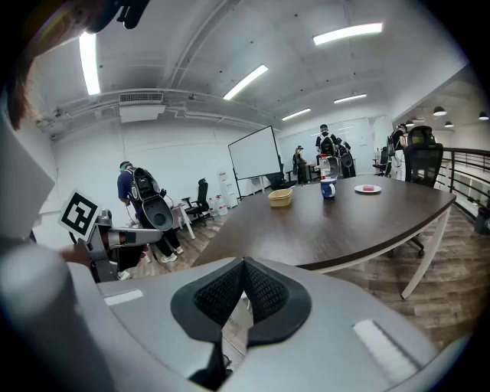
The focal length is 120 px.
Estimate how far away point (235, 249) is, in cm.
33.9
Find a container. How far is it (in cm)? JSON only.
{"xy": [281, 198], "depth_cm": 58.6}
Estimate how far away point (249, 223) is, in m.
0.50
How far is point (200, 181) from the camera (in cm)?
302.6
